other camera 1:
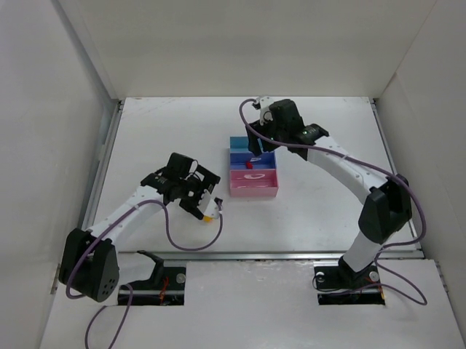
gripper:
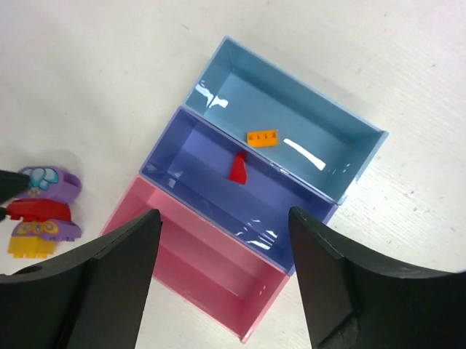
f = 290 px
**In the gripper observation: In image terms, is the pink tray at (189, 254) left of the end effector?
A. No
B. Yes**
B.

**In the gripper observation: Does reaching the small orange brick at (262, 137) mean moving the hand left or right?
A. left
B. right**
B.

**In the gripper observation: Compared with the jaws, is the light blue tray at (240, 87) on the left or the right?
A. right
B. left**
A.

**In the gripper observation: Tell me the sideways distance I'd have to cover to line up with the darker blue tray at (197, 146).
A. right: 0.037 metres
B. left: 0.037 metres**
B.

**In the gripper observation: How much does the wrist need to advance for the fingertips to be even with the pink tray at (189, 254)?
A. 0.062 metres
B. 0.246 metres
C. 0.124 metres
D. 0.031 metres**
A.

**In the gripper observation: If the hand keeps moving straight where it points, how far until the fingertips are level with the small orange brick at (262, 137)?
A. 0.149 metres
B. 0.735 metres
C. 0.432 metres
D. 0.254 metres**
A.

